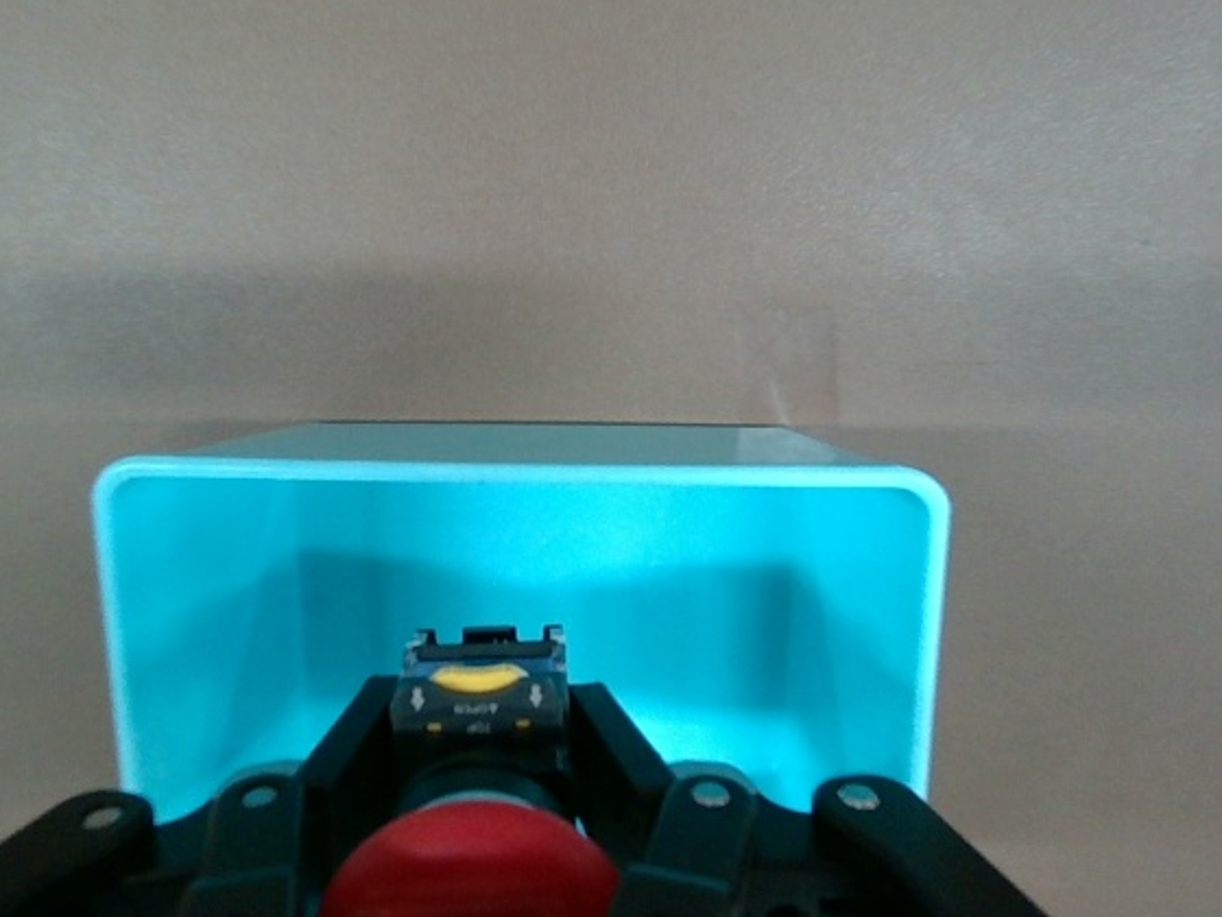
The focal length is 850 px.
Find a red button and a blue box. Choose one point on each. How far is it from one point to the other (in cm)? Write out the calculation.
Red button: at (468, 880), depth ≈ 9.5 cm
Blue box: at (518, 503), depth ≈ 22.0 cm
Offset across the image ≈ 2.8 cm
Depth offset = 22.0 − 9.5 = 12.5 cm
Straight-line distance = √(offset across the image² + depth offset²) = √(2.8² + 12.5²) = 12.8 cm
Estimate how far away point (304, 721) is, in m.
0.228
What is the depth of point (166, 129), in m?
0.208
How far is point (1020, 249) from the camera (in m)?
0.201
